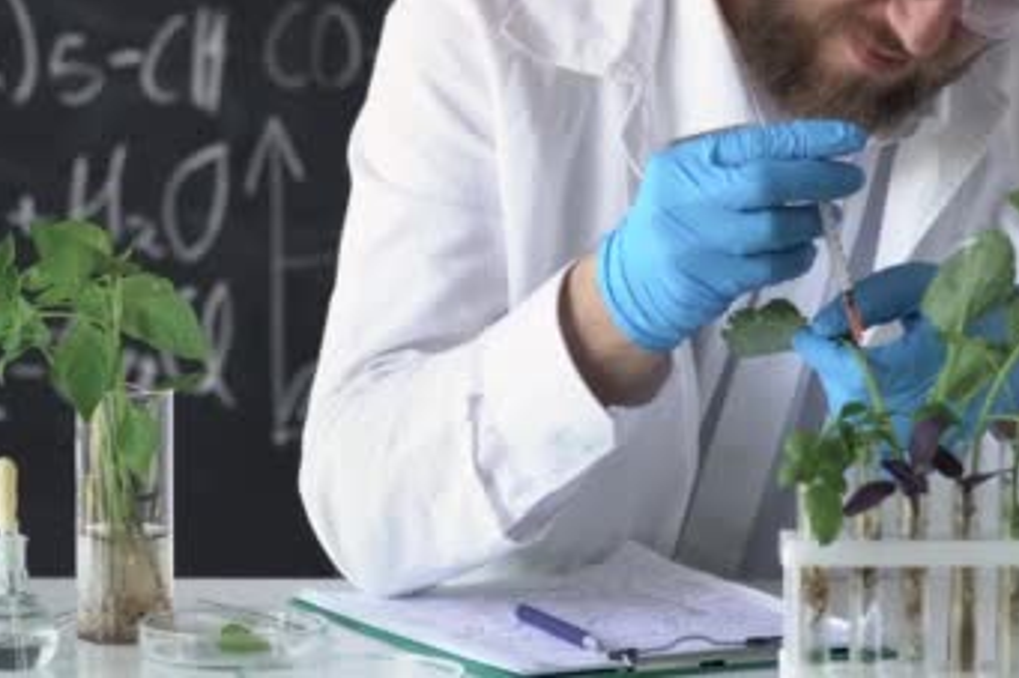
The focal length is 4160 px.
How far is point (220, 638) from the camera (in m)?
2.056
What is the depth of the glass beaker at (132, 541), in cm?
207.2
